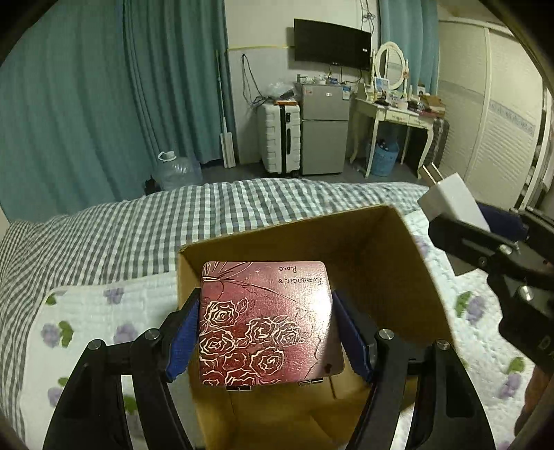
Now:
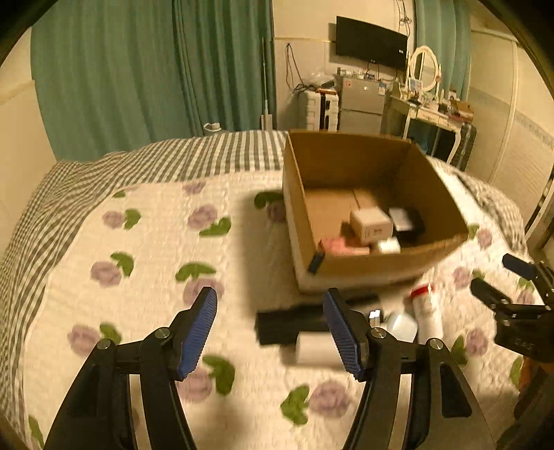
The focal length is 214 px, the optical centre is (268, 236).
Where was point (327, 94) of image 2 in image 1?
[287, 106]
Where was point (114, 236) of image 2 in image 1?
[55, 356]
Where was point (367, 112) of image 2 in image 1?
[331, 120]
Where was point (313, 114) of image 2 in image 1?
[273, 129]
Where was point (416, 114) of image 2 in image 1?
[384, 116]
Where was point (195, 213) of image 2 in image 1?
[118, 332]
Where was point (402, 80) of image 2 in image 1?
[367, 81]
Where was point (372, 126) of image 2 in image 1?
[337, 135]
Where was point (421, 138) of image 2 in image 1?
[391, 139]
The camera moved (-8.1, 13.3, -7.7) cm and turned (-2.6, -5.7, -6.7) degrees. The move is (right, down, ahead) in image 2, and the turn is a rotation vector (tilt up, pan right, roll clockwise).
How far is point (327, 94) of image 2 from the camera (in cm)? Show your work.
Same point in image 1: (287, 106)
Lens distortion: too large to triangulate
Estimated depth ≈ 134.6 cm
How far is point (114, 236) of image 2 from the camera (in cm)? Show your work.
Same point in image 1: (55, 356)
Lens distortion: too large to triangulate
Estimated depth ≈ 26.4 cm
